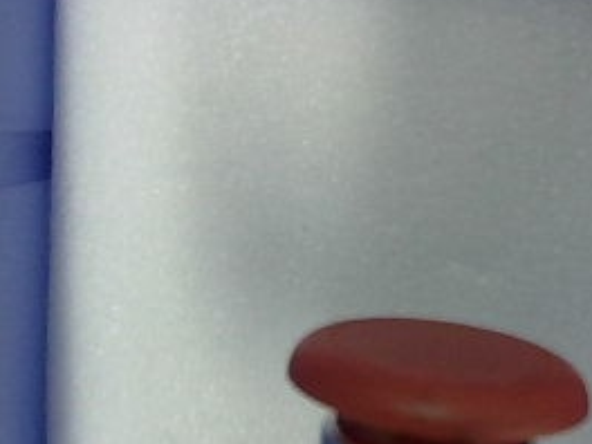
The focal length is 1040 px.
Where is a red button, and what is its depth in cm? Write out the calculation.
Pixel: (427, 393)
Edge pixels: (289, 367), (580, 422)
Apparent size = √((580 - 289)² + (422 - 367)²) = 296 px
True size ≈ 4.1 cm
Depth = focal length · true size / apparent size = 1040 · 4.1 / 296 = 14.4 cm
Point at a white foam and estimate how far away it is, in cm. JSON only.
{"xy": [324, 124], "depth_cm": 24.5}
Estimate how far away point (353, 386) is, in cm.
13.9
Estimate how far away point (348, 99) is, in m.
0.24
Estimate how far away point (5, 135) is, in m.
0.22
